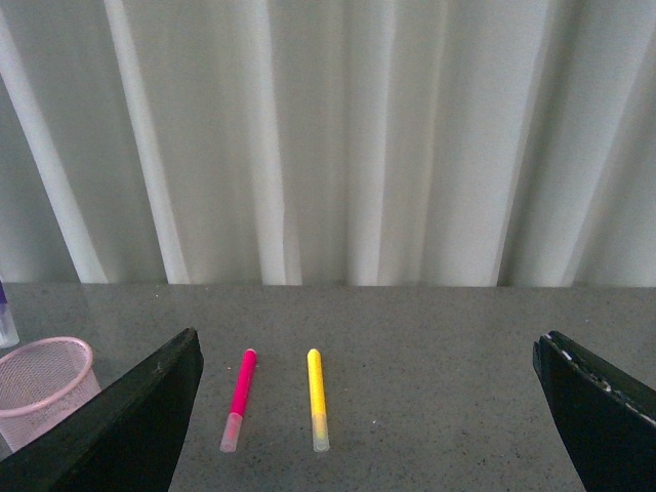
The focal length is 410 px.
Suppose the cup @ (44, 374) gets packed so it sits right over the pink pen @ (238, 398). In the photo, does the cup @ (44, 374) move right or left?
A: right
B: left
A
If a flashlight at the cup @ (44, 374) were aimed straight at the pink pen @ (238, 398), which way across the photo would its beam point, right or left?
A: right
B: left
A
